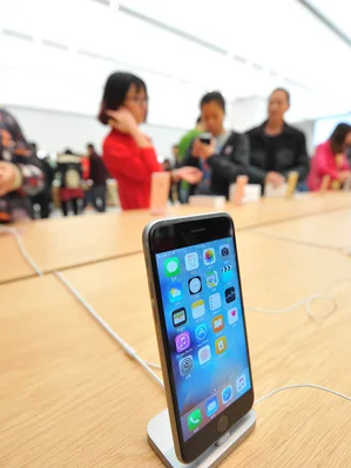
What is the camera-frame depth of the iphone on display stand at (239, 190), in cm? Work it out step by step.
Edge pixels: (241, 175), (234, 204)
Real size across the line of sight ≈ 16.5 cm
Apparent size = sqrt((241 - 234)^2 + (204 - 175)^2) = 30 px
Focal length ≈ 280 px
Depth = focal length * real size / apparent size = 280 * 16.5 / 30 = 154.0 cm
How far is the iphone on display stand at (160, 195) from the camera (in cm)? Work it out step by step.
Edge pixels: (161, 171), (158, 214)
Real size across the line of sight ≈ 17.6 cm
Apparent size = sqrt((161 - 158)^2 + (214 - 171)^2) = 43 px
Depth = focal length * real size / apparent size = 280 * 17.6 / 43 = 114.6 cm
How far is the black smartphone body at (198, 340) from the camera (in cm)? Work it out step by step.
Edge pixels: (196, 214), (203, 467)
Real size across the line of sight ≈ 19.1 cm
Apparent size = sqrt((203 - 196)^2 + (467 - 214)^2) = 253 px
Depth = focal length * real size / apparent size = 280 * 19.1 / 253 = 21.1 cm
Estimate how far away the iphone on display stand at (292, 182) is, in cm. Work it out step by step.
Edge pixels: (293, 171), (290, 197)
Real size across the line of sight ≈ 18.4 cm
Apparent size = sqrt((293 - 290)^2 + (197 - 171)^2) = 26 px
Depth = focal length * real size / apparent size = 280 * 18.4 / 26 = 198.2 cm
